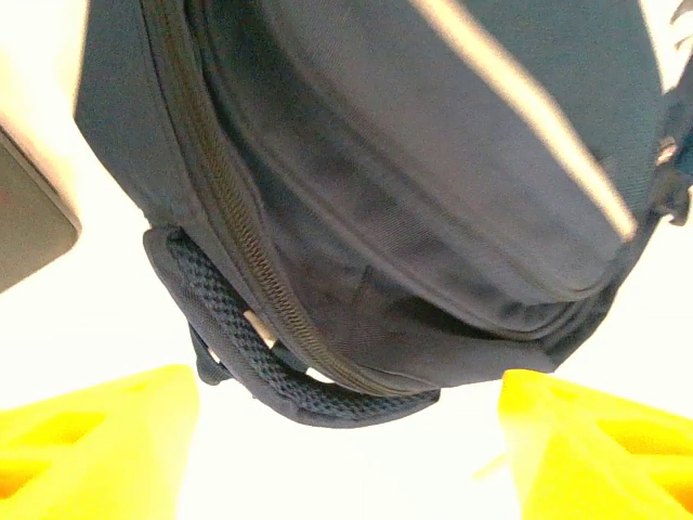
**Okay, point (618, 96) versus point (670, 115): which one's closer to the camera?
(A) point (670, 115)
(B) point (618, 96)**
B

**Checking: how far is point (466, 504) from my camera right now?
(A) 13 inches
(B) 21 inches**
A

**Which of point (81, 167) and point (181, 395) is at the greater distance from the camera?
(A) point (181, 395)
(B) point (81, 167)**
B

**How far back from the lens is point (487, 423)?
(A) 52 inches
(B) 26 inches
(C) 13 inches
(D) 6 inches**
C

